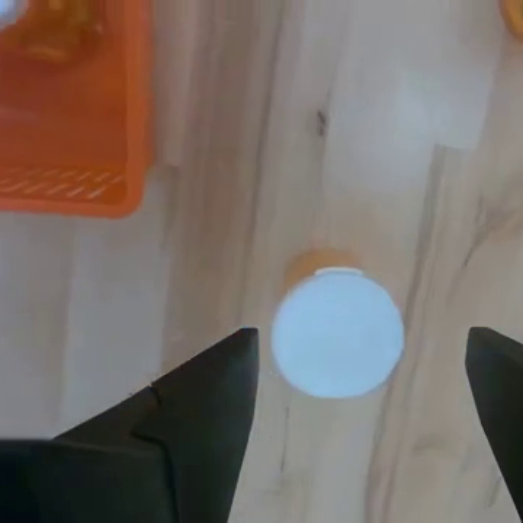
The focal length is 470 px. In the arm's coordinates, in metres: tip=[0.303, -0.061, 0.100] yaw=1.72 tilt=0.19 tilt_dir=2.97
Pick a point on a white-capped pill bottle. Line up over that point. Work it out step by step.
White-capped pill bottle: at (337, 337)
Spot straight below the gripper: (343, 294)
Gap right in the image ≈ -0.002 m
Gap up in the image ≈ -0.015 m
Image right, in the arm's axes = (cos(yaw), sin(yaw)) = (cos(1.72), sin(1.72)) = (-0.149, 0.989)
Image up, in the arm's axes = (-sin(yaw), cos(yaw)) = (-0.989, -0.149)
Move = gap right · image right + gap up · image up = -0.002 · (-0.149, 0.989) + (-0.015) · (-0.989, -0.149) = (0.015, 0.000) m
New position = tip + move = (0.303, -0.061) + (0.015, 0.000) = (0.318, -0.061) m
Distance to move = √(0.015² + 0.000²) = 0.015 m
Lined up to begin with (within 0.02 m)? 0.015 < 0.02, so yes
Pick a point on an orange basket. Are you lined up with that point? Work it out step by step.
Orange basket: at (13, 160)
Spot straight below the gripper: (343, 294)
Gap right in the image ≈ -0.137 m
Gap up in the image ≈ 0.045 m
Image right, in the arm's axes = (cos(yaw), sin(yaw)) = (cos(1.72), sin(1.72)) = (-0.149, 0.989)
Image up, in the arm's axes = (-sin(yaw), cos(yaw)) = (-0.989, -0.149)
Move = gap right · image right + gap up · image up = -0.137 · (-0.149, 0.989) + 0.045 · (-0.989, -0.149) = (-0.024, -0.142) m
New position = tip + move = (0.303, -0.061) + (-0.024, -0.142) = (0.279, -0.203) m
Distance to move = √((-0.024)² + (-0.142)²) = 0.144 m
Lined up (within 0.02 m)? 0.144 ≥ 0.02, so no
